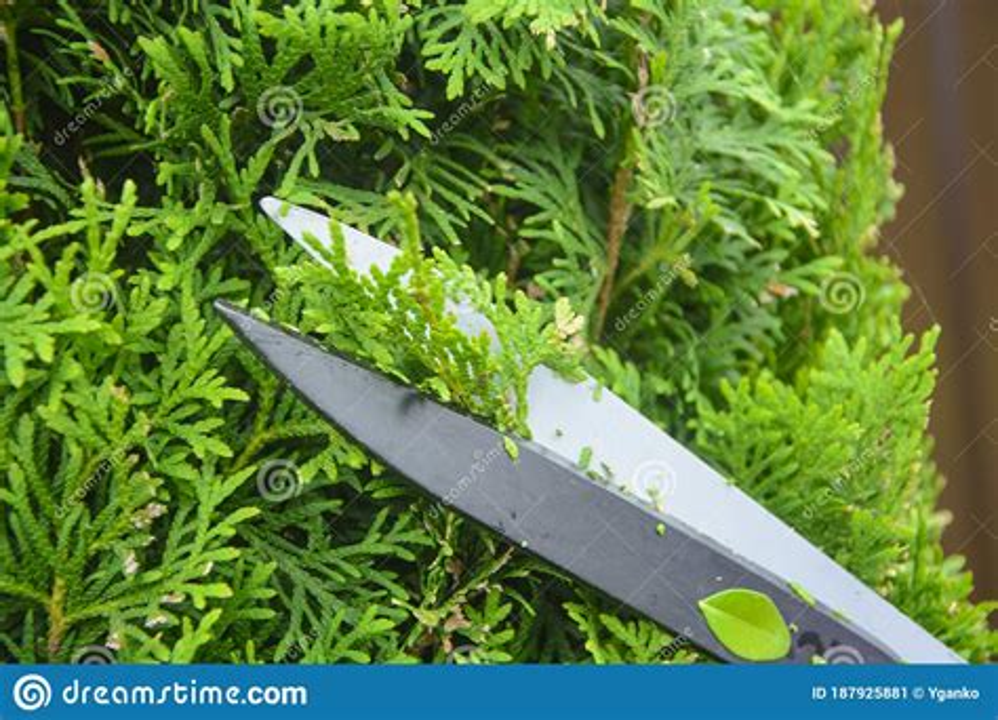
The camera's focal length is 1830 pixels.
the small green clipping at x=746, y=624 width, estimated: 1.9 cm
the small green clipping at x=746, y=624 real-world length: 2.9 cm
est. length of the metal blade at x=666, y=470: 24.5 cm
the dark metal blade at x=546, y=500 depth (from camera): 51.3 cm
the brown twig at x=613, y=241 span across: 0.5 cm
